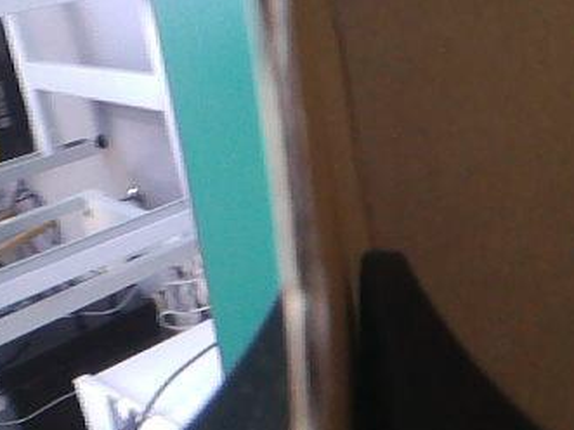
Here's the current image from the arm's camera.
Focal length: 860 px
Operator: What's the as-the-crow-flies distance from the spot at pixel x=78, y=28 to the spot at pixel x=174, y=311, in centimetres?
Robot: about 108 centimetres
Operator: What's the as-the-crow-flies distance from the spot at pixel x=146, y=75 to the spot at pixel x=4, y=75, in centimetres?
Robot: about 115 centimetres
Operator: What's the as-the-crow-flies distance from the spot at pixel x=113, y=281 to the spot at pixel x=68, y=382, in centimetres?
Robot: about 29 centimetres
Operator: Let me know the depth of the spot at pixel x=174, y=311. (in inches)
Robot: about 101 inches
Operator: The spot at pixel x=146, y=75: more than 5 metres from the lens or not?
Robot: no
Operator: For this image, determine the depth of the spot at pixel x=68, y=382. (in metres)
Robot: about 2.41 metres
